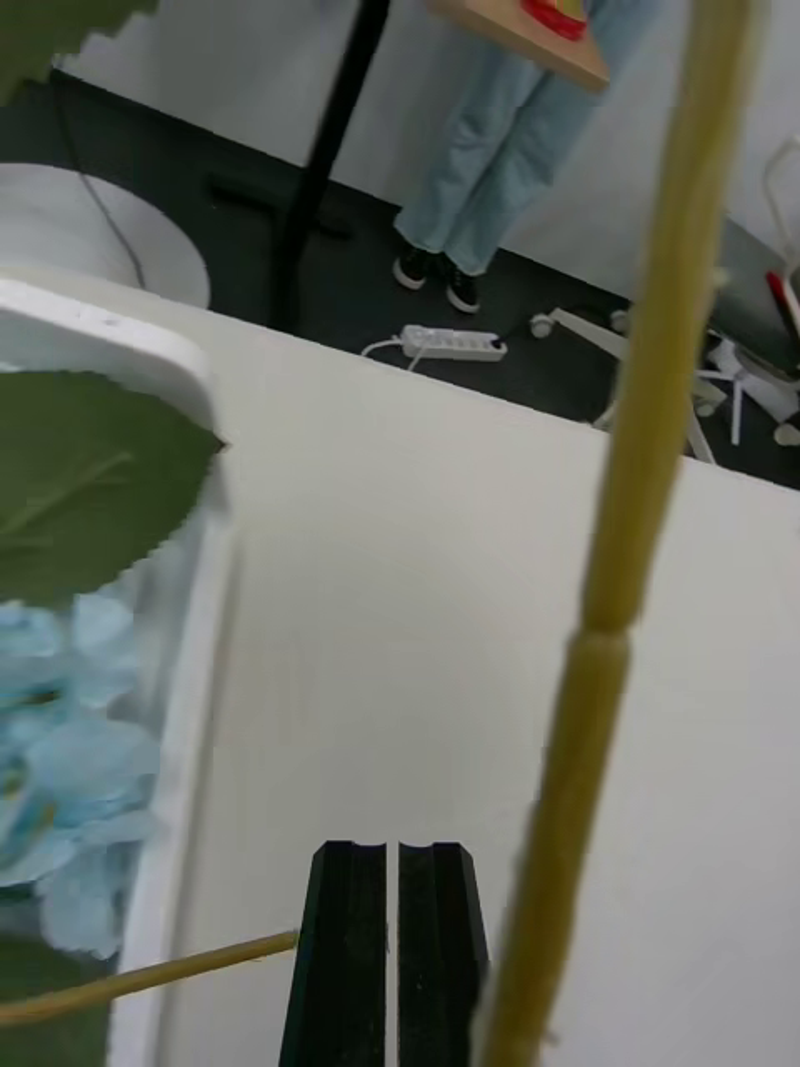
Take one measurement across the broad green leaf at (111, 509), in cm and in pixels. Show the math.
Physical size ≈ 6.8 cm
Edges: (111, 380), (111, 582)
Size in pixels = 582 - 380 = 202 px
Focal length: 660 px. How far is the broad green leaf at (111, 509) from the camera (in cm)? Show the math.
Depth = focal length * physical size / size in pixels = 660 * 6.8 / 202 = 22.2 cm
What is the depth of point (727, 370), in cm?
227.2
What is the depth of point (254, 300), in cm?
150.7
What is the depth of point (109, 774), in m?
0.201
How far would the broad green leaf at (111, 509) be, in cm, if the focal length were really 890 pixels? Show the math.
Depth = focal length * physical size / size in pixels = 890 * 6.8 / 202 = 30.0 cm
